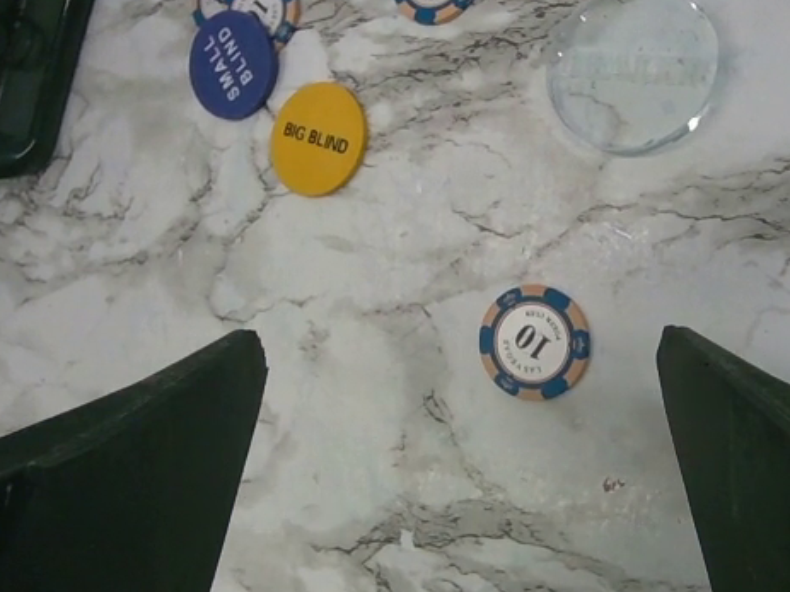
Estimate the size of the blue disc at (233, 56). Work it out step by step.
Actual size ≈ 4.8 cm
Endpoints: (233, 11), (233, 120)
Size in pixels = 120 - 11 = 109 px
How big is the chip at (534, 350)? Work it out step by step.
Actual size ≈ 3.9 cm
Endpoints: (534, 285), (534, 400)
Size in pixels = 400 - 285 = 115 px
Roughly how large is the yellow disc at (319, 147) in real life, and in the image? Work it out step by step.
Actual size ≈ 4.7 cm
Endpoints: (319, 84), (319, 195)
Size in pixels = 195 - 84 = 111 px
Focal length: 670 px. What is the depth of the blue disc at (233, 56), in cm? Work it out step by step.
Depth = focal length × actual size / size in pixels = 670 × 4.8 / 109 = 29.5 cm
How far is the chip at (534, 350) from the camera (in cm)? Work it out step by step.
Depth = focal length × actual size / size in pixels = 670 × 3.9 / 115 = 22.7 cm
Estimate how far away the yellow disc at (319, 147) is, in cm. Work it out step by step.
Depth = focal length × actual size / size in pixels = 670 × 4.7 / 111 = 28.4 cm
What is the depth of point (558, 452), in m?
0.228
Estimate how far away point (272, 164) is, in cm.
29.0
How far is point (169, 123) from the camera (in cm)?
31.9
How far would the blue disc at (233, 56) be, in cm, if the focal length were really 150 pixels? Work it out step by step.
Depth = focal length × actual size / size in pixels = 150 × 4.8 / 109 = 6.6 cm
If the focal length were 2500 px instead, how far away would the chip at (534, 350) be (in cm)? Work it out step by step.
Depth = focal length × actual size / size in pixels = 2500 × 3.9 / 115 = 84.8 cm
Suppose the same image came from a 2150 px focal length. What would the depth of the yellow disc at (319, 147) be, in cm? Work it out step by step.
Depth = focal length × actual size / size in pixels = 2150 × 4.7 / 111 = 91.0 cm
